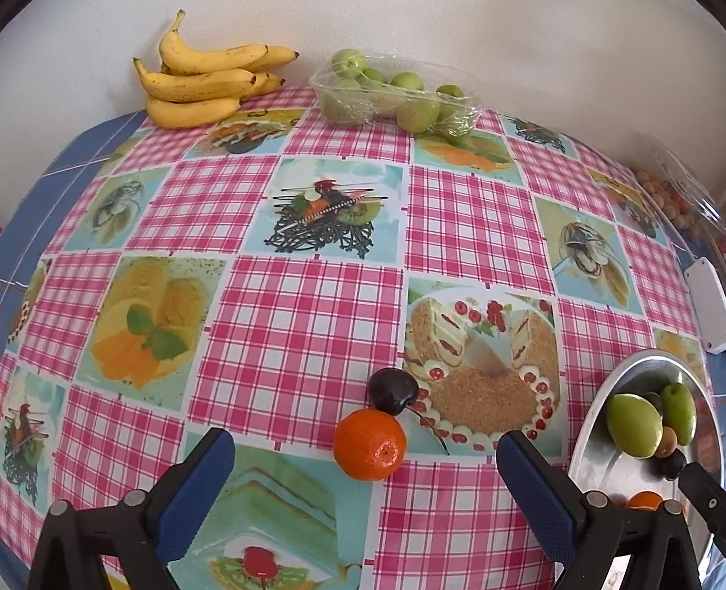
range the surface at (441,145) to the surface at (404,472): 30.0 centimeters
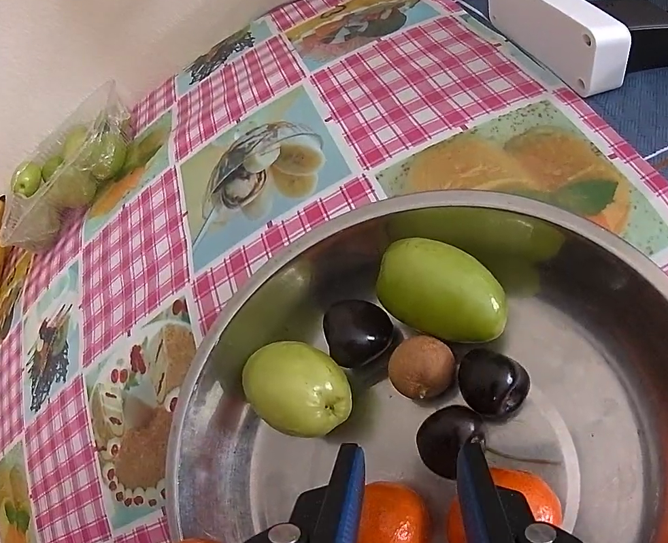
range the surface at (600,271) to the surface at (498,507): 10.3 centimeters
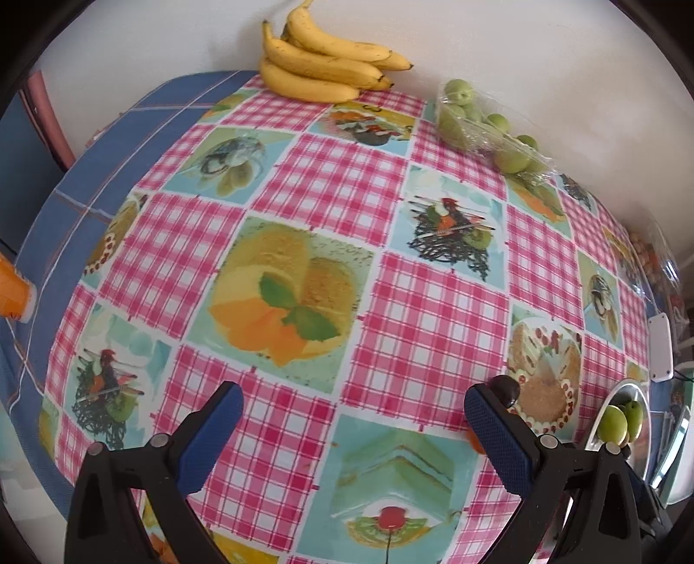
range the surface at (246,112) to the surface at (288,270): 25.7 centimeters
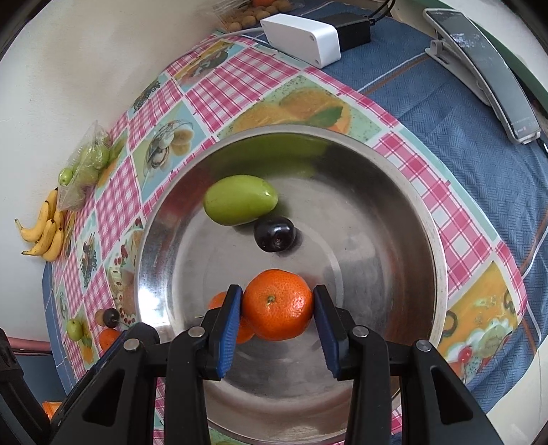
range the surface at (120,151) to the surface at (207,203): 28.2 centimeters
